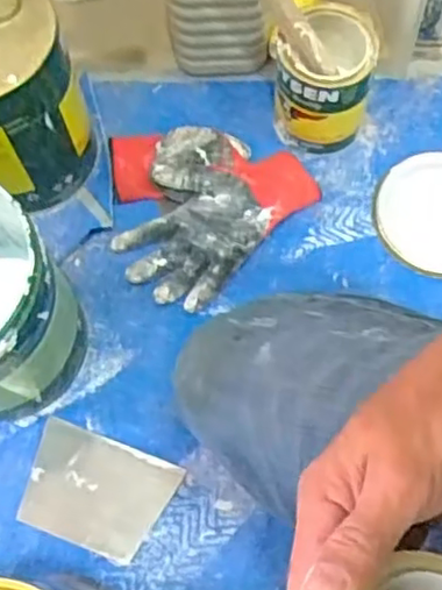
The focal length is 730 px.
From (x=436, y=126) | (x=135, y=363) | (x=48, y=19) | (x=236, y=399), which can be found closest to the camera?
(x=236, y=399)

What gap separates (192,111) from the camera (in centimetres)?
88.1

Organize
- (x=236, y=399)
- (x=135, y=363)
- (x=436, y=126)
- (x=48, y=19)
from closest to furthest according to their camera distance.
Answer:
1. (x=236, y=399)
2. (x=48, y=19)
3. (x=135, y=363)
4. (x=436, y=126)

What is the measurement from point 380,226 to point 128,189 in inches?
11.22

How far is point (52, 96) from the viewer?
734mm

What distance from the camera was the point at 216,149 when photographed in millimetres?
814

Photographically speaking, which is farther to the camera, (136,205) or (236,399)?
(136,205)

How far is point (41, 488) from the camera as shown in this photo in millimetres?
719

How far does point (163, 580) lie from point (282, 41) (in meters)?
0.538

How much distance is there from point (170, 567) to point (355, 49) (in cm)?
57.8

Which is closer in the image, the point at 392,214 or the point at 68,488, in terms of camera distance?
the point at 68,488

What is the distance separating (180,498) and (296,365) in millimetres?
248

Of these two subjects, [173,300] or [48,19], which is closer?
[48,19]

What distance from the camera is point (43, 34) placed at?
0.672m

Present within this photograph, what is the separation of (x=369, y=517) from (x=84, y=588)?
46.9 centimetres

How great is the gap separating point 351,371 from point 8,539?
0.393 meters

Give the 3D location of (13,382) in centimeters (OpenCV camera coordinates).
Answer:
(-19.0, 8.1, 69.5)

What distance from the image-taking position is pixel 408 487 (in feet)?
0.979

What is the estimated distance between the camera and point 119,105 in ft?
2.828

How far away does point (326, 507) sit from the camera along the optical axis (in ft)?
1.039

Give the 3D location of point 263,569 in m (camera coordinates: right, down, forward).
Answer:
(0.040, 0.255, 0.681)

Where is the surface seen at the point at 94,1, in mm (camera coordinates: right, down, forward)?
(-159, -371, 942)

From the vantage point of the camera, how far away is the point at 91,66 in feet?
2.871
